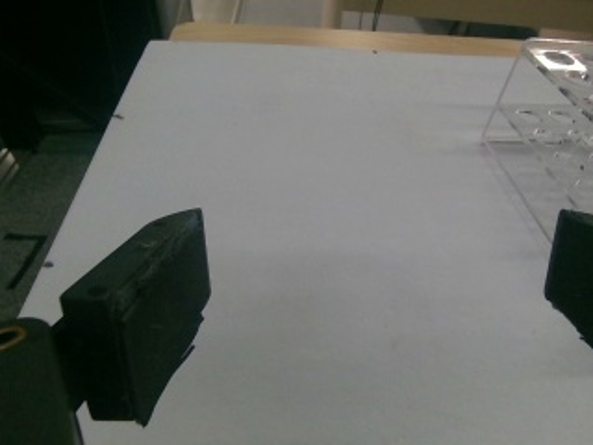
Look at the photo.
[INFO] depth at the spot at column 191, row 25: 17.4in.
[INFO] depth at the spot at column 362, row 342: 6.6in.
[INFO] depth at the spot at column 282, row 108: 11.6in.
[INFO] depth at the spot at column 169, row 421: 5.7in.
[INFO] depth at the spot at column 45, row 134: 54.3in.
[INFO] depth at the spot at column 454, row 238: 8.4in.
